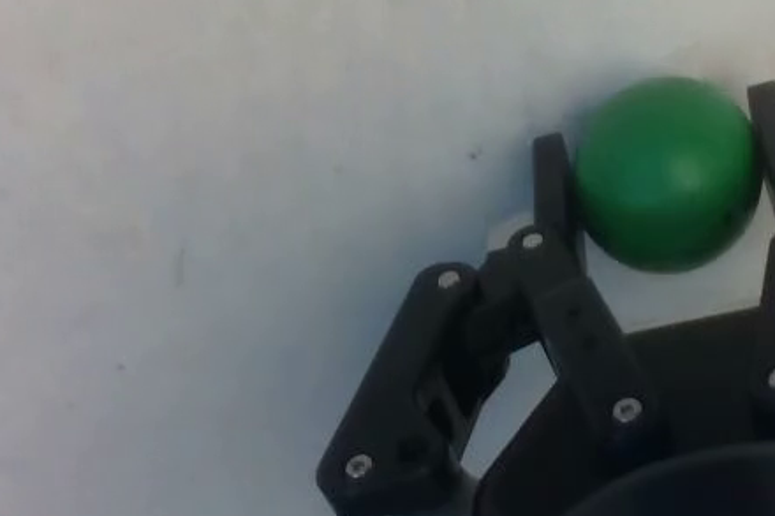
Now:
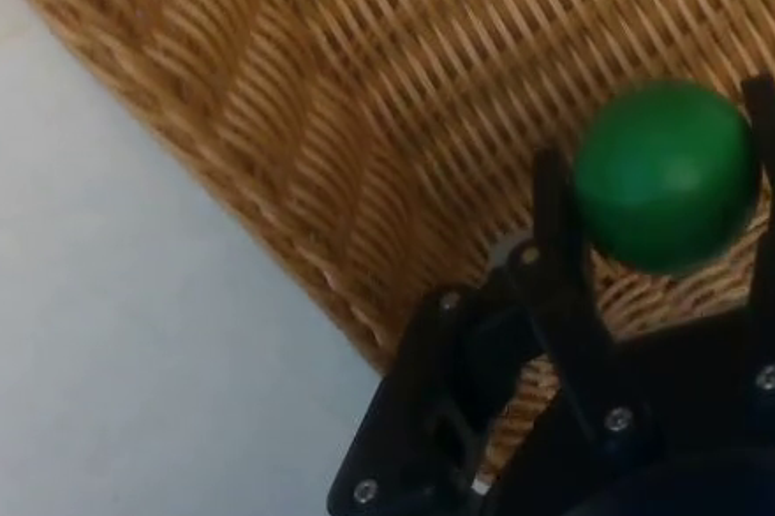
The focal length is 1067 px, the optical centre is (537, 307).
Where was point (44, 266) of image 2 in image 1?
out of view
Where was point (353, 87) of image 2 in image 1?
out of view
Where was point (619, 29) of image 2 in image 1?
out of view
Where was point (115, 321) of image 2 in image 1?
out of view
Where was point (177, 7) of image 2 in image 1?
out of view
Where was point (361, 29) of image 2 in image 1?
out of view
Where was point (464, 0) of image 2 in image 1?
out of view
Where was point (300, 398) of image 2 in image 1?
out of view
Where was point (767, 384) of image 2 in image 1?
moved
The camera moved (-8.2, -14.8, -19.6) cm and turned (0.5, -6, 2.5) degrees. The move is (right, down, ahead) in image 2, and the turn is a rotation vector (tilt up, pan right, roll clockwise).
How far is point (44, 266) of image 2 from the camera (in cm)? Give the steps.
Same point in image 1: out of view, so can't triangulate
Depth ~ 35.5 cm
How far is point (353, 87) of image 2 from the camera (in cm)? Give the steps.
Same point in image 1: out of view, so can't triangulate
Depth ~ 31.1 cm
